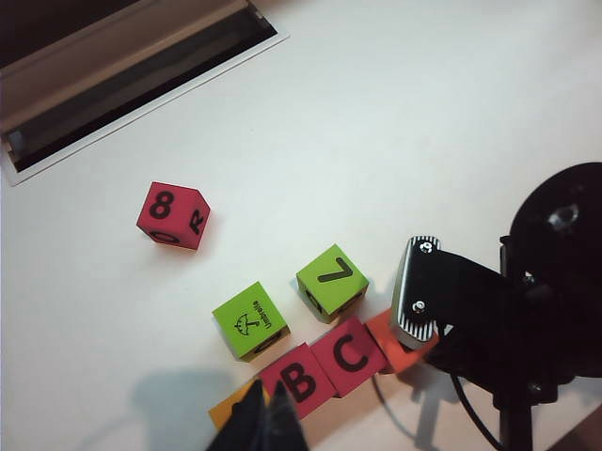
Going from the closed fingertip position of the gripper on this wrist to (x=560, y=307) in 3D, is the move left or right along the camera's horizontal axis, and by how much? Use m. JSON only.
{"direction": "right", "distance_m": 0.150}

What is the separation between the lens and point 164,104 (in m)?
0.548

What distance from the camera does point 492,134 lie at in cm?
51.0

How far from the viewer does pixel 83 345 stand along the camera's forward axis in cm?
44.0

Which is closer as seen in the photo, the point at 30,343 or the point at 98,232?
the point at 30,343

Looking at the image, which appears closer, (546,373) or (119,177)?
(546,373)

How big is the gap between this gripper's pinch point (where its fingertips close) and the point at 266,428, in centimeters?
0.9

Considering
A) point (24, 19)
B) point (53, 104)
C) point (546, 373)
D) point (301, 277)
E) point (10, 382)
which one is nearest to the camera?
point (546, 373)

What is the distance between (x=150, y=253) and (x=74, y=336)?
0.112 m

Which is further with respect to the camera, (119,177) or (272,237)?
(119,177)

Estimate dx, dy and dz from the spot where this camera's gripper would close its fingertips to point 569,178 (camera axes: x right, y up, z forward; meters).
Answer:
(0.135, 0.061, 0.113)

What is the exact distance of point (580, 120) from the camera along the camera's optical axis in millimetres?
511

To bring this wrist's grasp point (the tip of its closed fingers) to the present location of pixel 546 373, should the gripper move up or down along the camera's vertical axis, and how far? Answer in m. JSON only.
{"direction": "down", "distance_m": 0.050}

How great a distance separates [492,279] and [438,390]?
0.185 m

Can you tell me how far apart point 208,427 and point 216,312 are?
0.112 metres

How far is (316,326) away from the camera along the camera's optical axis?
17.14 inches

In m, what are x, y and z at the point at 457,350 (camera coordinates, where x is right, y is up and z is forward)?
(0.104, -0.087, 0.301)

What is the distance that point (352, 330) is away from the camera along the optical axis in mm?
384

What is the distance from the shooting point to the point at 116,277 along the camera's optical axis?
0.465 m

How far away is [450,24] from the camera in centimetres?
57.5

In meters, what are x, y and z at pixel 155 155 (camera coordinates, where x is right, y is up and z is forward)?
(-0.186, 0.087, 0.521)

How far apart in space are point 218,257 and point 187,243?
0.036 m

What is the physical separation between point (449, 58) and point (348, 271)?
33.3 centimetres

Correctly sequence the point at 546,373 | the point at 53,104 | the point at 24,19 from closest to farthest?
the point at 546,373, the point at 24,19, the point at 53,104

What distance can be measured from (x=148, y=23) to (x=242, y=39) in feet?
0.404

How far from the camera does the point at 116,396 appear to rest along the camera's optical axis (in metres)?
0.419

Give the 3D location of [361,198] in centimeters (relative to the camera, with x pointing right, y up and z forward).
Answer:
(6.0, 3.2, 48.7)
